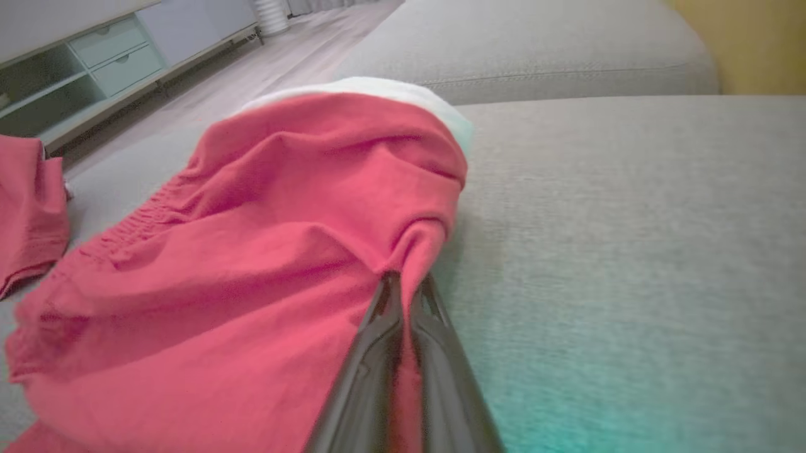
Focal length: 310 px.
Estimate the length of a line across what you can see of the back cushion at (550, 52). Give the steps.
True size ≈ 49.2 cm
Edges: (351, 52), (709, 52)
Size in the image = 709 − 351 = 358 px
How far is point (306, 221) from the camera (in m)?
0.122
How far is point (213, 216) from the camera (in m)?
0.122
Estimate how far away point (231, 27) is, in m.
2.272
